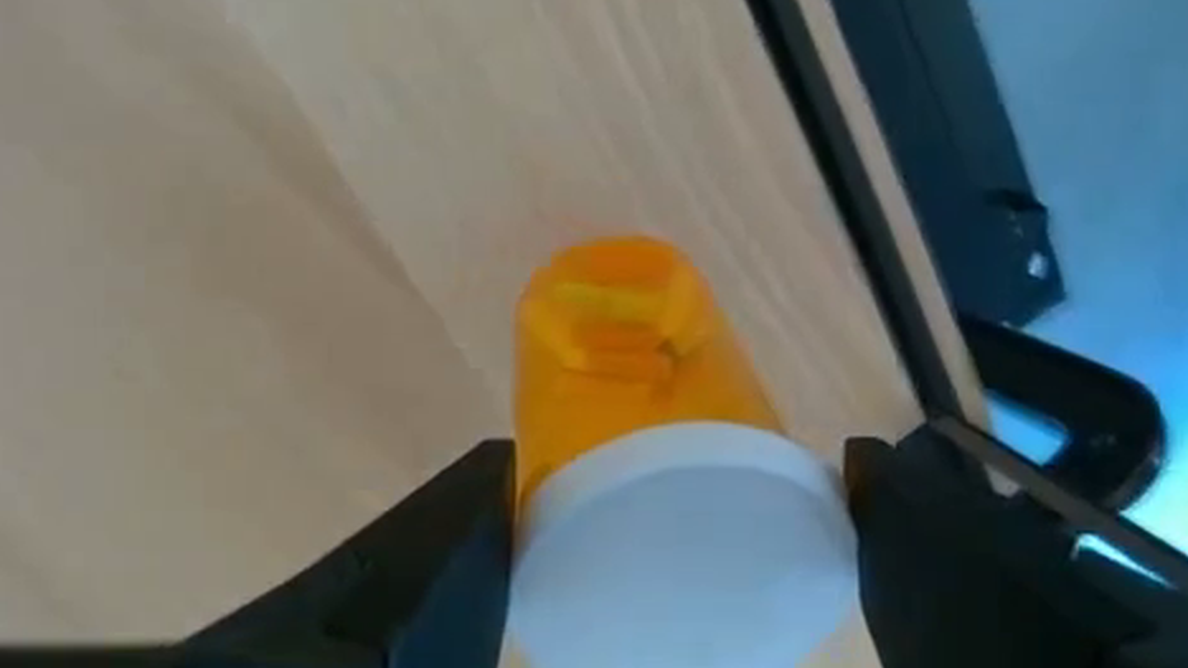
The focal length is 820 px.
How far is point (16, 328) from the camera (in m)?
0.146
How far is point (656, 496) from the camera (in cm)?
9.1
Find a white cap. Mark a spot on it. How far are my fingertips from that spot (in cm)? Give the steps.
Where the fingertips would meet: pixel (664, 493), depth ~ 10.9 cm
White cap: pixel (684, 575), depth ~ 9.6 cm
Forward = object depth - fingertip depth = 9.6 - 10.9 = -1.3 cm
Right of the fingertips ~ 0.1 cm
Down from the fingertips ~ 0.8 cm
Distance = sqrt(forward**2 + right**2 + down**2) = sqrt((-1.3)**2 + 0.1**2 + 0.8**2) = 1.5 cm
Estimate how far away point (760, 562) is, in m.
0.097
